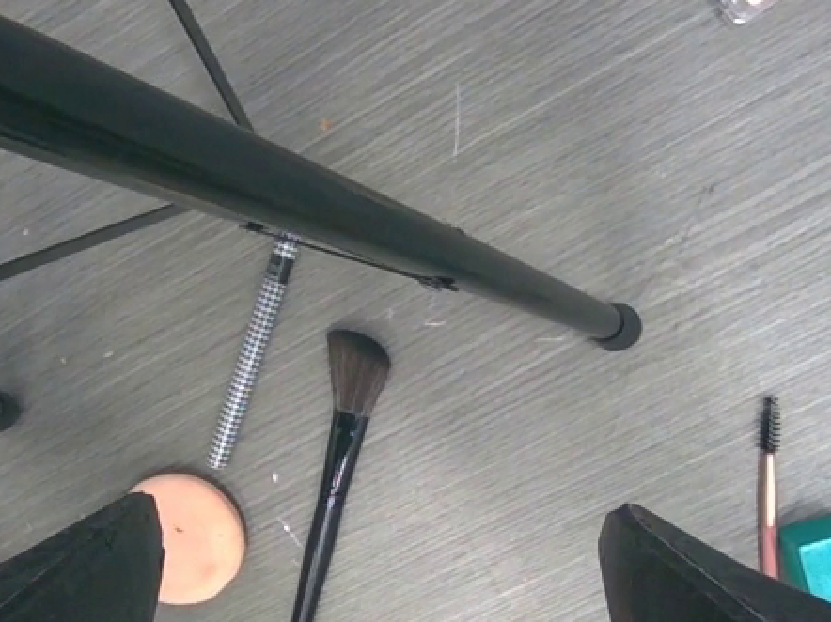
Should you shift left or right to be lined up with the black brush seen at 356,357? left
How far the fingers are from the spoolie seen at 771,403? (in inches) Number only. 9.1
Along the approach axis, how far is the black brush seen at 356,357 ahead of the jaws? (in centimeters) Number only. 15.2
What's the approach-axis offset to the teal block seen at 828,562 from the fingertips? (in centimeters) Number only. 7.4
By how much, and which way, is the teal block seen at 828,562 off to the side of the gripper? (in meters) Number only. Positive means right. 0.168
